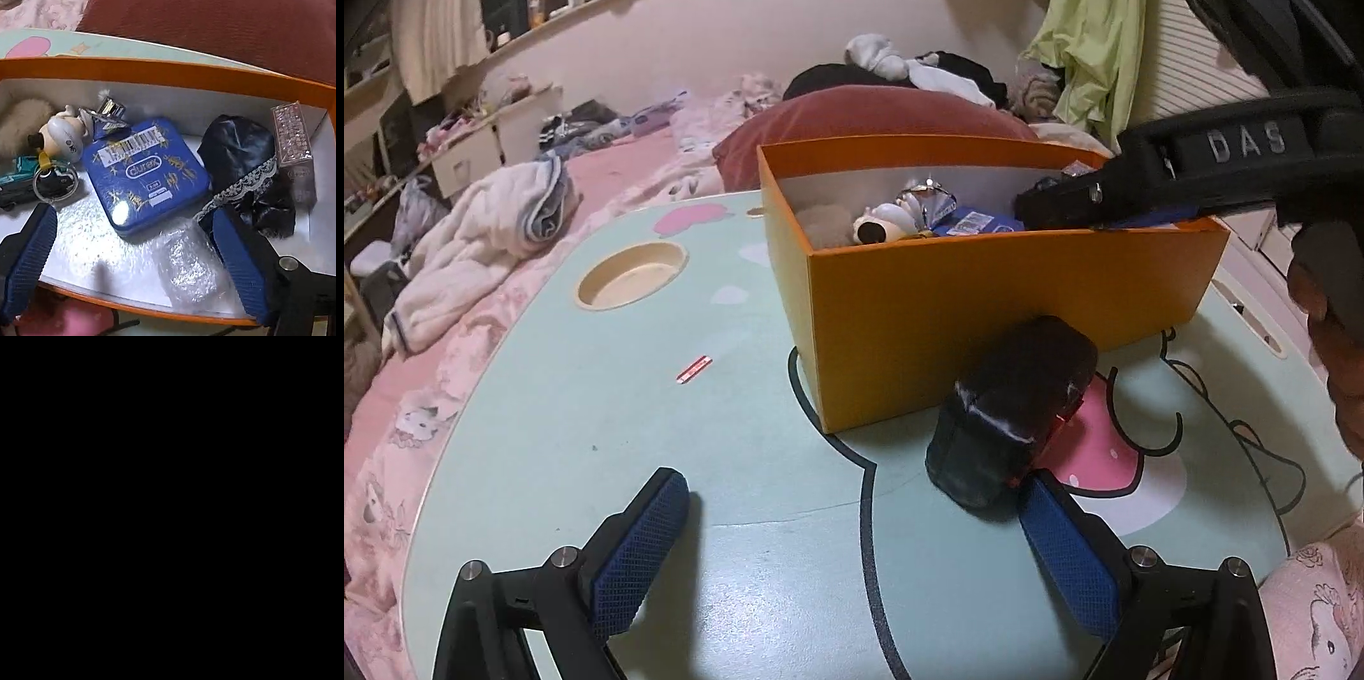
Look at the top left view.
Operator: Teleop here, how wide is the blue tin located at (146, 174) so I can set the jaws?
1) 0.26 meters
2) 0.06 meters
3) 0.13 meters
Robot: 2) 0.06 meters
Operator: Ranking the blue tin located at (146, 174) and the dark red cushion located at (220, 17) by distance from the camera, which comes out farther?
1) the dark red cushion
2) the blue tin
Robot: 1) the dark red cushion
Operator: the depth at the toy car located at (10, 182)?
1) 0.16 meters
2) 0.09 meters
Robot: 1) 0.16 meters
